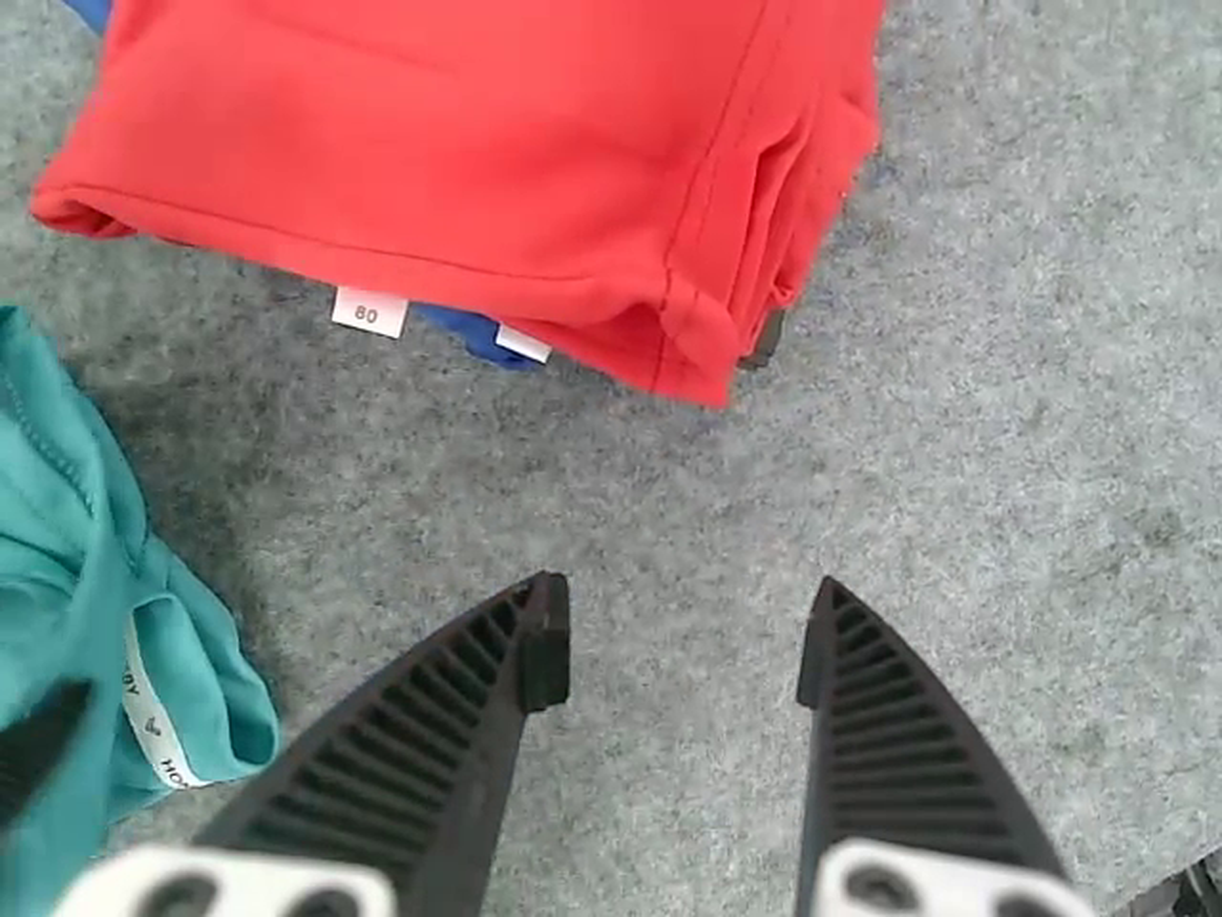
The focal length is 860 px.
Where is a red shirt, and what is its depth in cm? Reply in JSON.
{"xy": [478, 134], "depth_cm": 18.1}
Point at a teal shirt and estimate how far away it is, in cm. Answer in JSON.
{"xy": [75, 631], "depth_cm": 18.5}
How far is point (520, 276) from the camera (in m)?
0.178
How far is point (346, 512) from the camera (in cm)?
24.7
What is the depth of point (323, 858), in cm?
7.9
